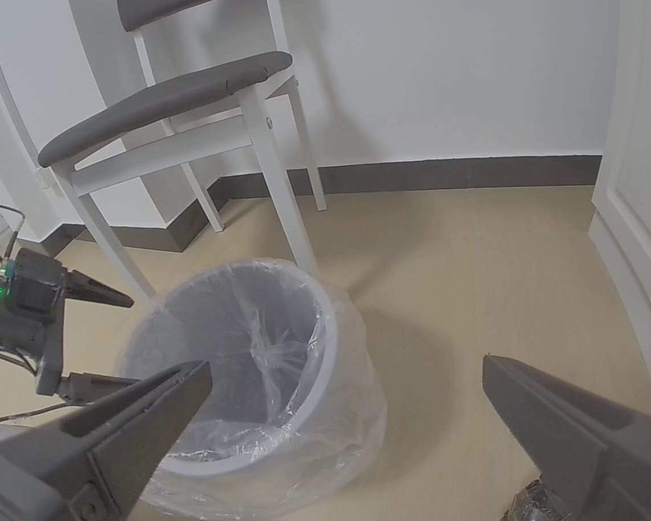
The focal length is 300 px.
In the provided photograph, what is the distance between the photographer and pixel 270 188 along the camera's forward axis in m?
0.380

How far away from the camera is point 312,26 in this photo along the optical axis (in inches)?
22.61

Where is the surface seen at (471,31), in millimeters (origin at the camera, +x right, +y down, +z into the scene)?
(320, -495, 485)

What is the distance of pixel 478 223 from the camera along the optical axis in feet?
2.130

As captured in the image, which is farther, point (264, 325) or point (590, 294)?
point (590, 294)

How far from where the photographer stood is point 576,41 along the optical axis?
0.412m

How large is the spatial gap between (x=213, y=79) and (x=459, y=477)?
22.02 inches

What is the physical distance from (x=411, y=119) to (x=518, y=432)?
0.751m

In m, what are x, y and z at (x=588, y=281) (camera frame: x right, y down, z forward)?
(0.502, 0.057, 0.450)

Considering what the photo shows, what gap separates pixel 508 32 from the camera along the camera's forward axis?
45.9cm

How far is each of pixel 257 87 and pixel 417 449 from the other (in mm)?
502

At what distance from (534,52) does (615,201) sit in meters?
0.378

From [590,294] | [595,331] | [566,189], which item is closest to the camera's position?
[595,331]

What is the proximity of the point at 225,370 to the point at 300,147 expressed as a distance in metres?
0.655

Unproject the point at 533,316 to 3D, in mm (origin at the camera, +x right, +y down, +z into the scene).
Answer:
(357, 107, 446)

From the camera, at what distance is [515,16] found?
16.84 inches

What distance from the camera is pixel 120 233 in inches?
35.31

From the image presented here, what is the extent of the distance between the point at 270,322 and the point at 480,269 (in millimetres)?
426

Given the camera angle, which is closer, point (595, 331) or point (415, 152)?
point (595, 331)

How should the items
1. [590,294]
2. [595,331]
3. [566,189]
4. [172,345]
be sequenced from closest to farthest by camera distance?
[172,345] < [595,331] < [590,294] < [566,189]

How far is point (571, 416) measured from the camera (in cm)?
5.1

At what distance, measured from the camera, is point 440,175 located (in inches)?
29.91
